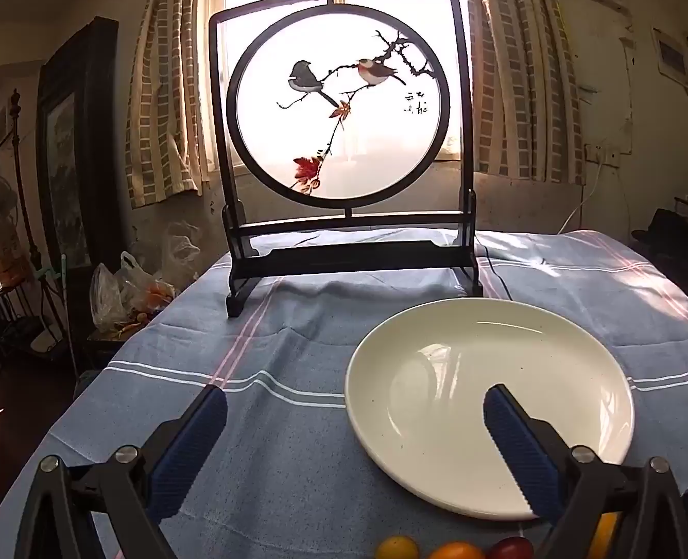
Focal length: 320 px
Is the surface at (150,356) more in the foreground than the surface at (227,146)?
yes
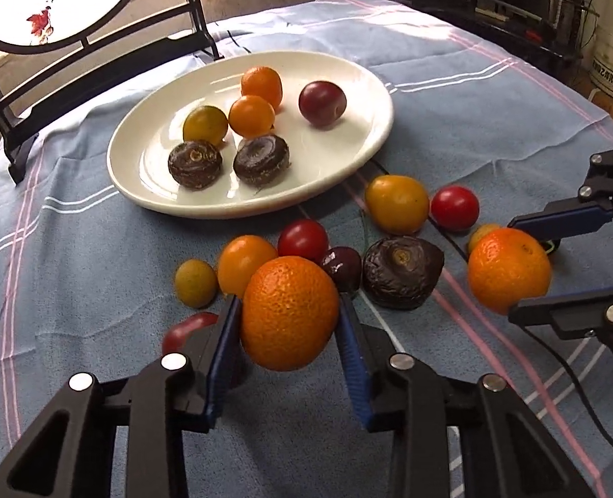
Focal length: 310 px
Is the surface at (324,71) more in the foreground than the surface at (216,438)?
no
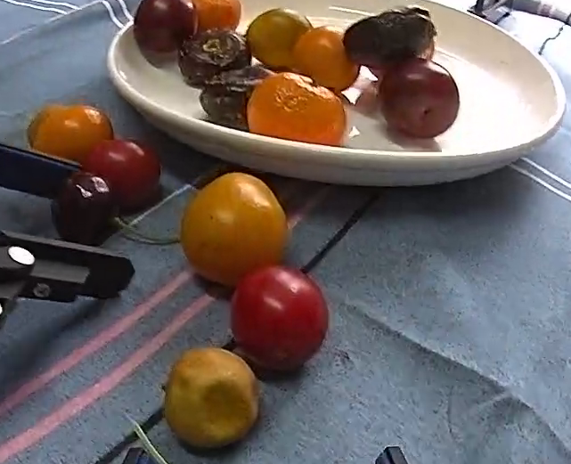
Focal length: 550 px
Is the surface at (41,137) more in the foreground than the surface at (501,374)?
no
